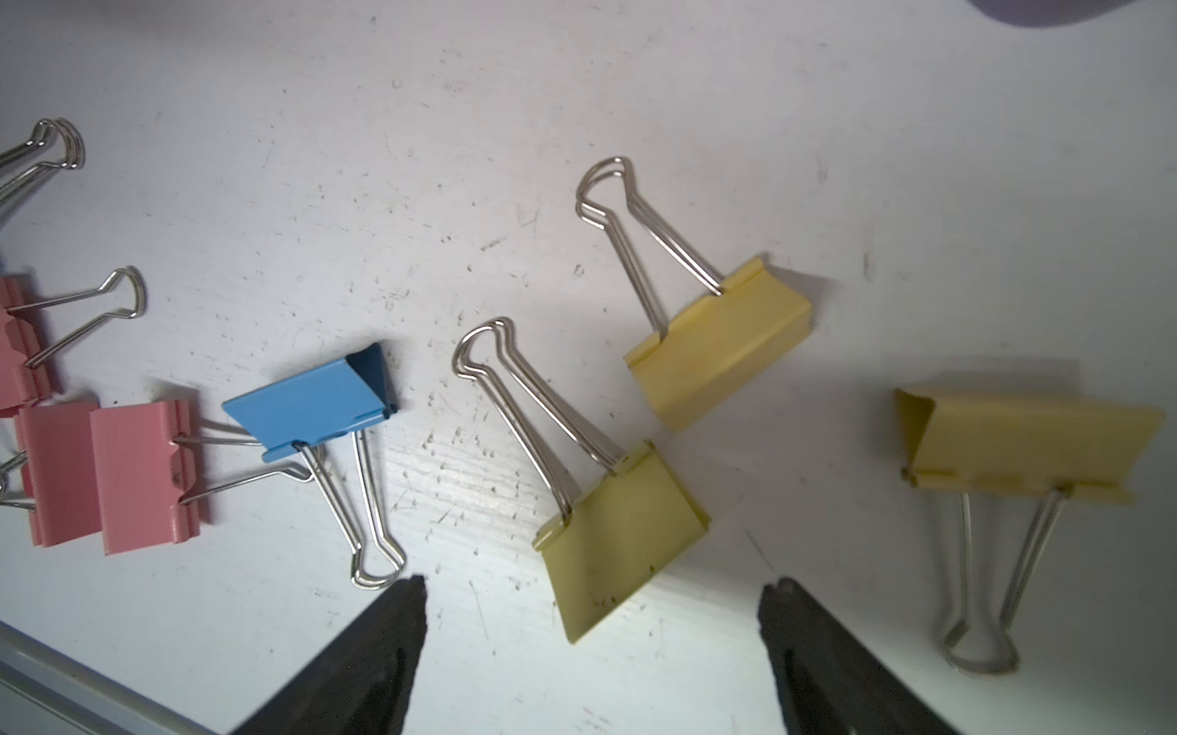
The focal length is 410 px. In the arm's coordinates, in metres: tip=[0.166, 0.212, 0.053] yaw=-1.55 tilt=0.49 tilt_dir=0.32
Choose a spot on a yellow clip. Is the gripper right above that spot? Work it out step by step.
Yellow clip: at (708, 350)
Where the gripper would land: (608, 539)
Error right in the picture ≈ 0.030 m
Error up in the picture ≈ 0.055 m
Picture right, in the arm's axes = (cos(yaw), sin(yaw)) = (cos(-1.55), sin(-1.55)) = (0.021, -1.000)
Picture up, in the arm's axes = (-sin(yaw), cos(yaw)) = (1.000, 0.021)
Move = error right × picture right + error up × picture up = 0.030 × (0.021, -1.000) + 0.055 × (1.000, 0.021) = (0.056, -0.029) m
Target = tip + move = (0.166, 0.212) + (0.056, -0.029) = (0.222, 0.183) m
Length of the move = √(0.056² + (-0.029)²) = 0.063 m
Lined up (within 0.02 m)? 0.063 ≥ 0.02, so no
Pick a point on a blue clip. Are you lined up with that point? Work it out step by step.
Blue clip: at (333, 399)
Where the gripper would land: (608, 539)
Error right in the picture ≈ -0.094 m
Error up in the picture ≈ 0.039 m
Picture right, in the arm's axes = (cos(yaw), sin(yaw)) = (cos(-1.55), sin(-1.55)) = (0.021, -1.000)
Picture up, in the arm's axes = (-sin(yaw), cos(yaw)) = (1.000, 0.021)
Move = error right × picture right + error up × picture up = -0.094 × (0.021, -1.000) + 0.039 × (1.000, 0.021) = (0.037, 0.095) m
Target = tip + move = (0.166, 0.212) + (0.037, 0.095) = (0.203, 0.307) m
Length of the move = √(0.037² + 0.095²) = 0.102 m
Lined up (within 0.02 m)? 0.102 ≥ 0.02, so no
